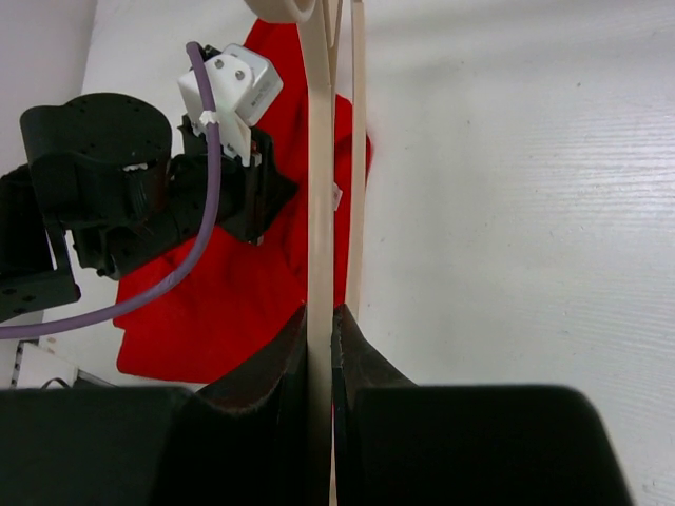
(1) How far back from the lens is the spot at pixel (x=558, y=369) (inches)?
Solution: 12.2 in
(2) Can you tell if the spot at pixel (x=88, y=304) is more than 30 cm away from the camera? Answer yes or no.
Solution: yes
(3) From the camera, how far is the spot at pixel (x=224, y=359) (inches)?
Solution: 17.5 in
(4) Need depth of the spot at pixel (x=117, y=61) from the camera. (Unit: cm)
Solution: 70.8 cm
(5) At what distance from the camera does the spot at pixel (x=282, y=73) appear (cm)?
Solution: 42.8 cm
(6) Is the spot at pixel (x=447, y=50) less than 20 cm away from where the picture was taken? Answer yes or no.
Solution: no
